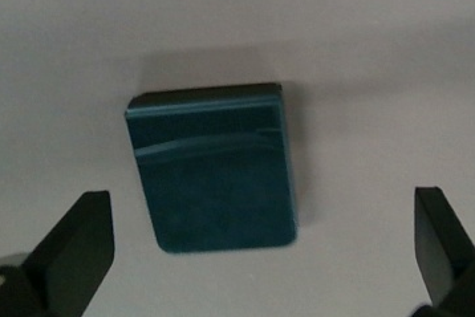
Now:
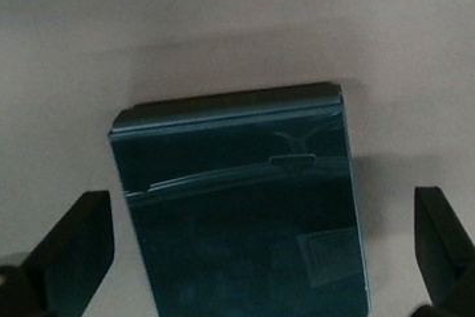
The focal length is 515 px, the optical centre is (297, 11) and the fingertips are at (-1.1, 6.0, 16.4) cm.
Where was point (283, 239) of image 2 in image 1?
[241, 187]
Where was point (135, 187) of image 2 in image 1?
[143, 149]
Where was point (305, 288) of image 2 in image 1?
[254, 219]
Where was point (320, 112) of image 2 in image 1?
[265, 103]
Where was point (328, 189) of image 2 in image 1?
[268, 155]
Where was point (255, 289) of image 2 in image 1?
[221, 219]
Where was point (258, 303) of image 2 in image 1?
[222, 227]
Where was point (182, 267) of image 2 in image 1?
[172, 203]
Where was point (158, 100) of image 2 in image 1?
[159, 90]
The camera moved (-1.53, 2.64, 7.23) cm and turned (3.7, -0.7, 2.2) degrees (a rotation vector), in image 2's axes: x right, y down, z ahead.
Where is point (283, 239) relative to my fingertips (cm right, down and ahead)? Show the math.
Match in image 1: (241, 187)
Lens distortion: small
Without the rotation = (241, 187) rotated by (-3.7, 0.7, -2.2) degrees = (254, 227)
Parallax in x = 254 − 283 = -29 px
Pixels from centre = 254 − 297 = -43 px
Depth = (focal length × move right − pixels from centre × move ahead) ÷ parallax = (515 × (-1.53) − (-43) × 7.23) ÷ (-29) = (-787.95 − (-310.89)) ÷ (-29) = -477.06 ÷ (-29) = 16.5 cm
Right of the camera = (x − centre x) × depth ÷ focal length = (283 − 297) × 16.5 ÷ 515 = -0.4 cm
Down from the camera = (y − centre y) × depth ÷ focal length = (239 − 11) × 16.5 ÷ 515 = 7.3 cm
Offset = (right, down, depth) − fingertips = (-0.4, 7.3, 16.5) − (-1.1, 6.0, 16.4) = (0.7, 1.3, 0.1) cm
Would closing now pinch that exact spot? maybe
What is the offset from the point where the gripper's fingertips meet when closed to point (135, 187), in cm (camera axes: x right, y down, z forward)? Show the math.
Match in image 1: (143, 149)
Lens distortion: small
Without the rotation = (143, 149) rotated by (-3.7, 0.7, -2.2) degrees = (153, 191)
Parallax in x = 153 − 135 = 18 px
Pixels from centre = 153 − 297 = -144 px
Depth = (focal length × move right − pixels from centre × move ahead) ÷ parallax = (515 × (-1.53) − (-144) × 7.23) ÷ 18 = (-787.95 − (-1041.12)) ÷ 18 = 253.17 ÷ 18 = 14.1 cm
Right of the camera = (x − centre x) × depth ÷ focal length = (135 − 297) × 14.1 ÷ 515 = -4.4 cm
Down from the camera = (y − centre y) × depth ÷ focal length = (187 − 11) × 14.1 ÷ 515 = 4.8 cm
Offset = (right, down, depth) − fingertips = (-4.4, 4.8, 14.1) − (-1.1, 6.0, 16.4) = (-3.3, -1.2, -2.3) cm
Would closing now pinch that exact spot? maybe
